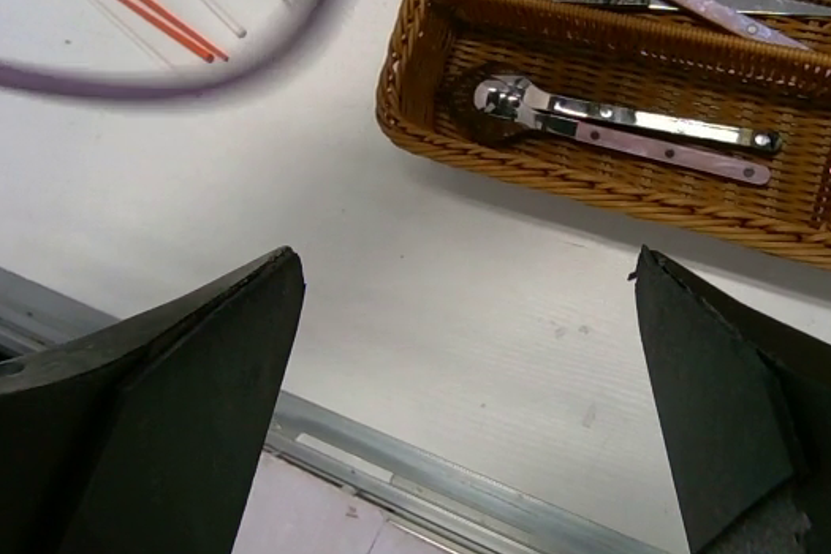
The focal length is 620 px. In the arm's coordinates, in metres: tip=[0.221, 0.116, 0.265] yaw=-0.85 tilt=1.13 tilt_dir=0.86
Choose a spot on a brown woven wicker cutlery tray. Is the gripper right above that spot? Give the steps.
Brown woven wicker cutlery tray: pixel (410, 81)
Spot straight below the gripper: (602, 304)
Offset right in the picture ≈ -0.110 m
Offset up in the picture ≈ 0.140 m
Picture right, in the arm's axes = (cos(yaw), sin(yaw)) = (cos(-0.85), sin(-0.85)) = (0.660, -0.751)
Picture up, in the arm's axes = (-sin(yaw), cos(yaw)) = (0.751, 0.660)
Move = offset right * picture right + offset up * picture up = -0.110 * (0.660, -0.751) + 0.140 * (0.751, 0.660) = (0.033, 0.175) m
Goal = tip + move = (0.221, 0.116) + (0.033, 0.175) = (0.254, 0.291) m
Distance to move = sqrt(0.033^2 + 0.175^2) = 0.178 m
Lined up (within 0.02 m)? 0.178 >= 0.02, so no
